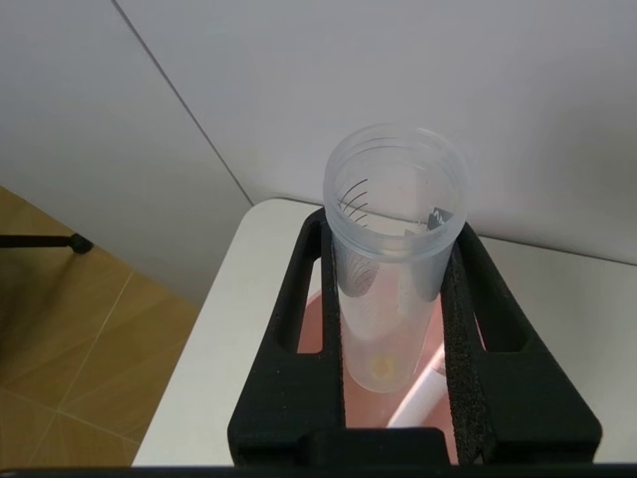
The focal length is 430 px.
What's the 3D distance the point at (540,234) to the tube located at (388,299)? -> 23.5 centimetres
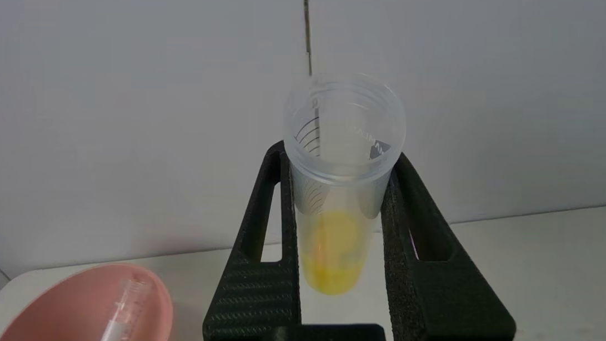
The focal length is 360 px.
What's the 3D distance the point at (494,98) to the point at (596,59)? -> 9.7 centimetres
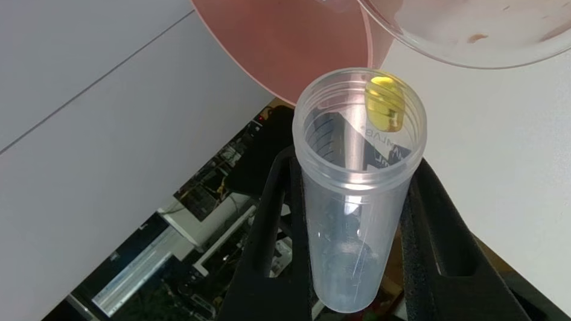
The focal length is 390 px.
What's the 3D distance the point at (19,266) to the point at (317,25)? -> 44.9 centimetres
